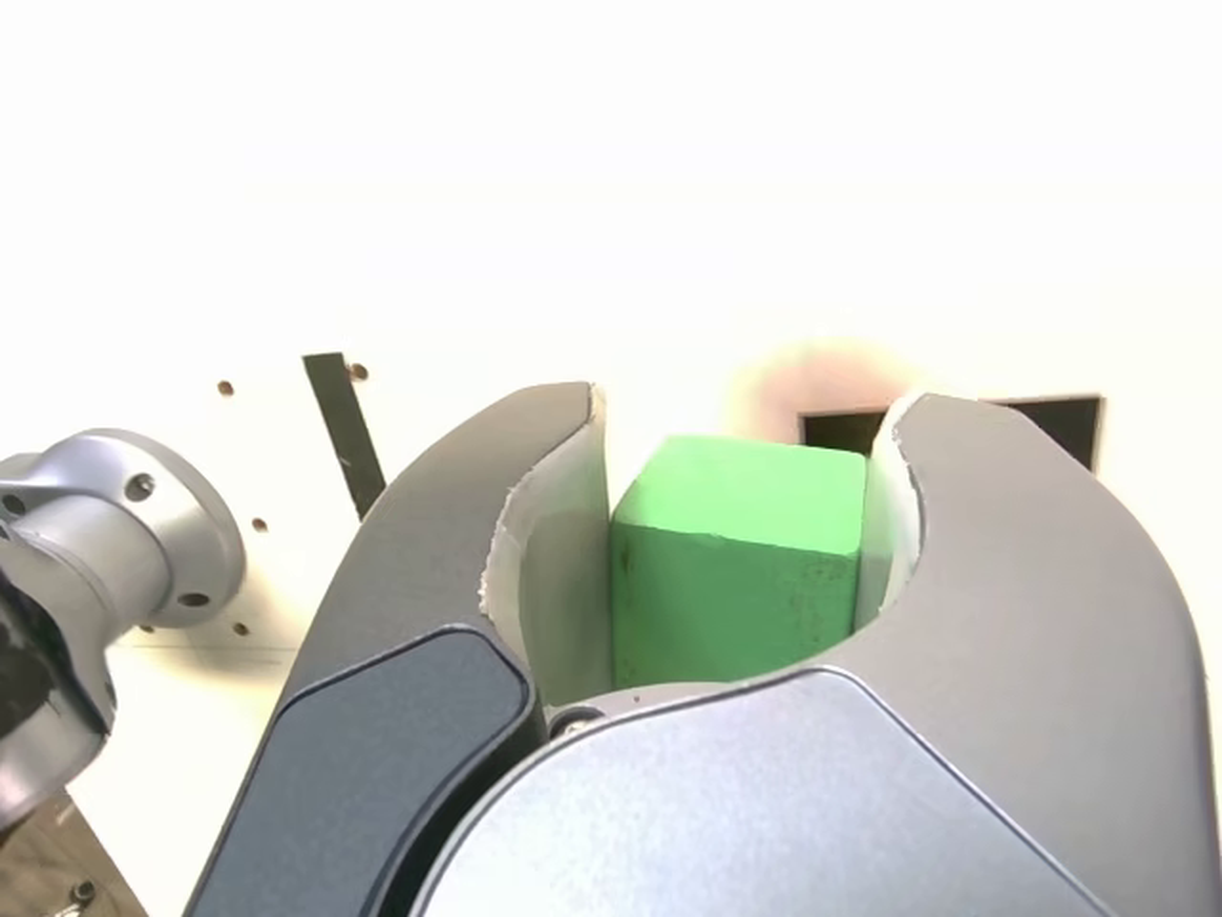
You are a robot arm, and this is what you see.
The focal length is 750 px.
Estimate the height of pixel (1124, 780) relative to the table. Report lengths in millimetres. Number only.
211
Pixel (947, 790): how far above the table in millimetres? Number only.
214
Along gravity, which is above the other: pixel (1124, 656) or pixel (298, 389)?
pixel (1124, 656)
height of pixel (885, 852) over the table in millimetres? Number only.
219
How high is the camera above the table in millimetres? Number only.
254
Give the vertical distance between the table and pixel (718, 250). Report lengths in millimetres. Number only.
0
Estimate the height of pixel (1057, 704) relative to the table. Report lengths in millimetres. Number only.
206
